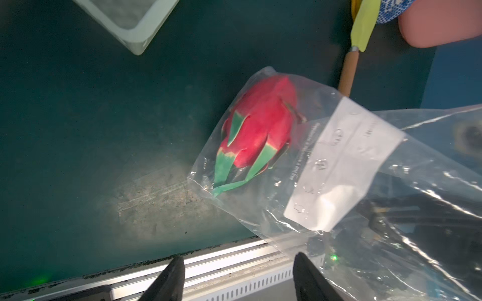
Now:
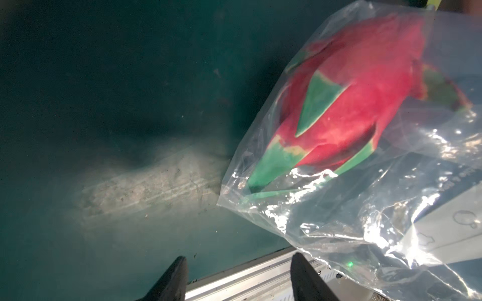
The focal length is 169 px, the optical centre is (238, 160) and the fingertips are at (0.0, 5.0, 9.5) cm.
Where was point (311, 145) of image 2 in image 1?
[237, 150]
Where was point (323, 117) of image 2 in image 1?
[239, 134]
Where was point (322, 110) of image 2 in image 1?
[237, 130]
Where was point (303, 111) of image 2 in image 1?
[230, 132]
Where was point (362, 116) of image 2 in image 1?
[260, 131]
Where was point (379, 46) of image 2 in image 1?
[262, 93]
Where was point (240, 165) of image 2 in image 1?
[207, 168]
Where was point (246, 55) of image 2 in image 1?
[208, 104]
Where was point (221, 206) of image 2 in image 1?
[201, 199]
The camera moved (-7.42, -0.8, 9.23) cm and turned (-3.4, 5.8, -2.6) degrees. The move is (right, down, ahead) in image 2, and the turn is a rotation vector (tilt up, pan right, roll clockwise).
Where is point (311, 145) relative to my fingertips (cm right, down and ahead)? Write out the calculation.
Same point in image 1: (237, 150)
Lens distortion: small
Corrected for the turn = (237, 150) rotated by (3.4, -5.8, 2.6) degrees = (220, 139)
Disparity in x = 220 - 311 = -91 px
Pixels from centre = 220 - 238 = -18 px
Depth = (focal length * move right - pixels from centre * move ahead) / disparity = (169 * (-7.42) - (-18) * 9.23) / (-91) = (-1253.98 - (-166.14)) / (-91) = -1087.84 / (-91) = 12.0 cm
Right of the camera = (x - centre x) * depth / focal length = (311 - 238) * 12.0 / 169 = 5.2 cm
Down from the camera = (y - centre y) * depth / focal length = (145 - 160) * 12.0 / 169 = -1.1 cm
From the fingertips = (right, down, depth) - fingertips = (5.2, -1.1, 12.0) - (0.0, 5.0, 9.5) = (5.2, -6.1, 2.5) cm
Between the fingers? no
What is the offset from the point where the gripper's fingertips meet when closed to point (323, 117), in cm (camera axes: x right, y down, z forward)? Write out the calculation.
Same point in image 1: (239, 134)
Lens distortion: small
Corrected for the turn = (239, 134) rotated by (3.4, -5.8, 2.6) degrees = (223, 123)
Disparity in x = 223 - 323 = -100 px
Pixels from centre = 223 - 238 = -15 px
Depth = (focal length * move right - pixels from centre * move ahead) / disparity = (169 * (-7.42) - (-15) * 9.23) / (-100) = (-1253.98 - (-138.45)) / (-100) = -1115.53 / (-100) = 11.2 cm
Right of the camera = (x - centre x) * depth / focal length = (323 - 238) * 11.2 / 169 = 5.6 cm
Down from the camera = (y - centre y) * depth / focal length = (117 - 160) * 11.2 / 169 = -2.8 cm
From the fingertips = (right, down, depth) - fingertips = (5.6, -2.8, 11.2) - (0.0, 5.0, 9.5) = (5.6, -7.8, 1.7) cm
Between the fingers? no
